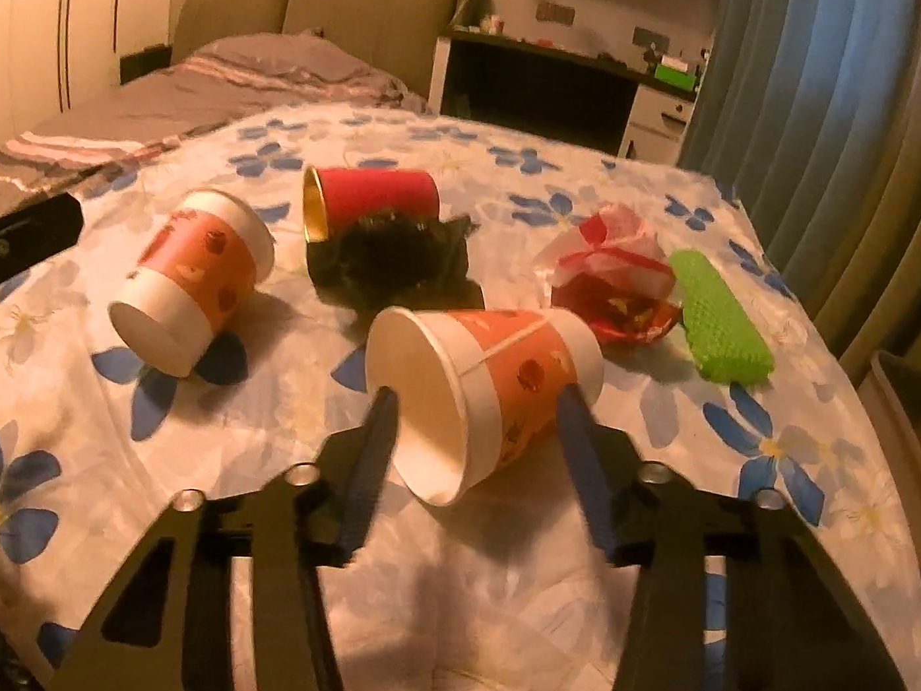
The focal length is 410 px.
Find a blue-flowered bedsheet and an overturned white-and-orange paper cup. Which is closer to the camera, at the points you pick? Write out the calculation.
Blue-flowered bedsheet: pixel (280, 441), depth ≈ 15.6 cm
Overturned white-and-orange paper cup: pixel (485, 394), depth ≈ 12.3 cm
Comparison: 12.3 < 15.6
Answer: overturned white-and-orange paper cup
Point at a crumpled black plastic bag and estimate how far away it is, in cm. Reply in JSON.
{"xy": [393, 257], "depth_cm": 18.5}
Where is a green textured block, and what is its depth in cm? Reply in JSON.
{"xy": [720, 321], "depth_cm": 25.3}
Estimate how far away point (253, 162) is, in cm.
39.4
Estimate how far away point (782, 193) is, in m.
0.613
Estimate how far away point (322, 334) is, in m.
0.212
